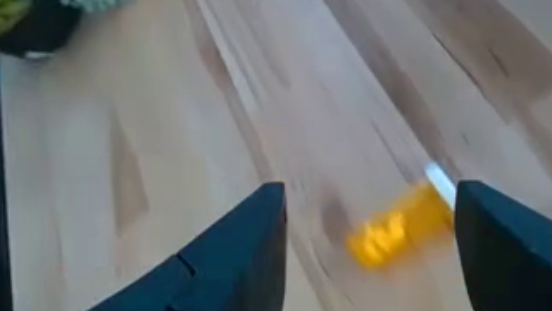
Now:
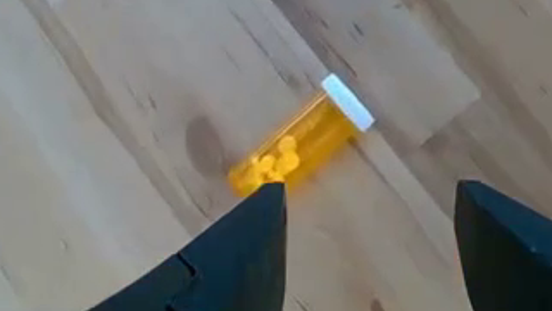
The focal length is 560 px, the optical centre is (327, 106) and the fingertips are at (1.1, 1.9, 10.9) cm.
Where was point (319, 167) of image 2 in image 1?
[419, 241]
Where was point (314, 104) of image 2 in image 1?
[420, 189]
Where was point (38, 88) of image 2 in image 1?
[227, 168]
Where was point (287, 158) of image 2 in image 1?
[393, 229]
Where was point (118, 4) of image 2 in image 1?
[293, 113]
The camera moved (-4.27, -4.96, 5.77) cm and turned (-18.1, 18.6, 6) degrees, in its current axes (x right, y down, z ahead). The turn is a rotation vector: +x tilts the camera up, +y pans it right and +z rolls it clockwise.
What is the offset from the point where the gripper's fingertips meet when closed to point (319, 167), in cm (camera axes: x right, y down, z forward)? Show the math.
Same point in image 1: (419, 241)
Lens distortion: small
Without the rotation = (419, 241) rotated by (18.1, -18.6, -6) degrees = (238, 60)
Parallax in y = 60 - 167 = -107 px
Pixels from centre = 60 - 106 = -46 px
Depth = (focal length * move down - pixels from centre * move ahead) / parallax = (560 * (-4.96) - (-46) * 5.77) / (-107) = (-2777.6 - (-265.42)) / (-107) = -2512.18 / (-107) = 23.5 cm
Right of the camera = (x - centre x) * depth / focal length = (319 - 327) * 23.5 / 560 = -0.3 cm
Down from the camera = (y - centre y) * depth / focal length = (167 - 106) * 23.5 / 560 = 2.6 cm
From the fingertips = (right, down, depth) - fingertips = (-0.3, 2.6, 23.5) - (1.1, 1.9, 10.9) = (-1.4, 0.7, 12.6) cm
Between the fingers? no
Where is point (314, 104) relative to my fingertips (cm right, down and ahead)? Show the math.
Same point in image 1: (420, 189)
Lens distortion: small
Without the rotation = (420, 189) rotated by (18.1, -18.6, -6) degrees = (234, 9)
Parallax in y = 9 - 104 = -95 px
Pixels from centre = 9 - 106 = -97 px
Depth = (focal length * move down - pixels from centre * move ahead) / parallax = (560 * (-4.96) - (-97) * 5.77) / (-95) = (-2777.6 - (-559.69)) / (-95) = -2217.91 / (-95) = 23.3 cm
Right of the camera = (x - centre x) * depth / focal length = (314 - 327) * 23.3 / 560 = -0.5 cm
Down from the camera = (y - centre y) * depth / focal length = (104 - 106) * 23.3 / 560 = -0.1 cm
From the fingertips = (right, down, depth) - fingertips = (-0.5, -0.1, 23.3) - (1.1, 1.9, 10.9) = (-1.6, -2.0, 12.4) cm
Between the fingers? no
